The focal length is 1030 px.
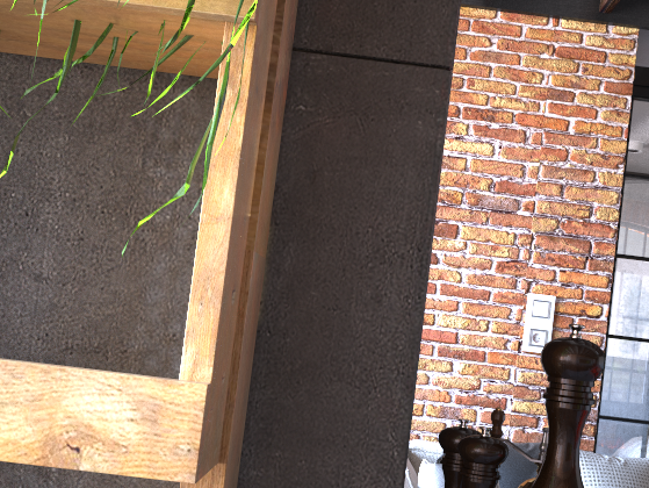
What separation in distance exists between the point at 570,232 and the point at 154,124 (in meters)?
3.78

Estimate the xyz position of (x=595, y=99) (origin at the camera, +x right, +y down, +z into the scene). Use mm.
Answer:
(1210, -647, 4560)

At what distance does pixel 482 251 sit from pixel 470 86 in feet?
2.43

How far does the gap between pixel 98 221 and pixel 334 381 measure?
0.26 m

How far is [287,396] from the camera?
925mm

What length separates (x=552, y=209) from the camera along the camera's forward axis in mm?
4527

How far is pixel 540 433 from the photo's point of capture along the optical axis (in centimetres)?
445

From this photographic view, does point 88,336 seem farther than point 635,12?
No

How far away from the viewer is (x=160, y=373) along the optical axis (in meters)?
0.93

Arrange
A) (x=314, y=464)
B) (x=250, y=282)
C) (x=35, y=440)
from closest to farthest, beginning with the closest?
(x=35, y=440) < (x=250, y=282) < (x=314, y=464)

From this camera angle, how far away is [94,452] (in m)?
0.72

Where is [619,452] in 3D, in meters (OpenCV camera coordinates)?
(1.35, 0.96, 4.63)

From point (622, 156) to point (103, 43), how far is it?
3.97 metres

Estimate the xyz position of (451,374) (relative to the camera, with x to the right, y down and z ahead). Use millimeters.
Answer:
(557, 575, 4491)

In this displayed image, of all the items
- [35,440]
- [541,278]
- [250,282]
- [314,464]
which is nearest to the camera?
[35,440]

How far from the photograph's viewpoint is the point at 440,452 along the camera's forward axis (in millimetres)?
4154

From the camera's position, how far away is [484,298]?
4.51 m

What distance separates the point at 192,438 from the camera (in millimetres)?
716

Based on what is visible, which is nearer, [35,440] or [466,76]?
[35,440]

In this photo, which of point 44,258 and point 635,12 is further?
point 635,12

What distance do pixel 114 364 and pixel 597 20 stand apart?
13.2 ft

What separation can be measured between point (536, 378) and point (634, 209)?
94 cm

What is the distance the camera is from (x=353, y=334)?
3.04 ft
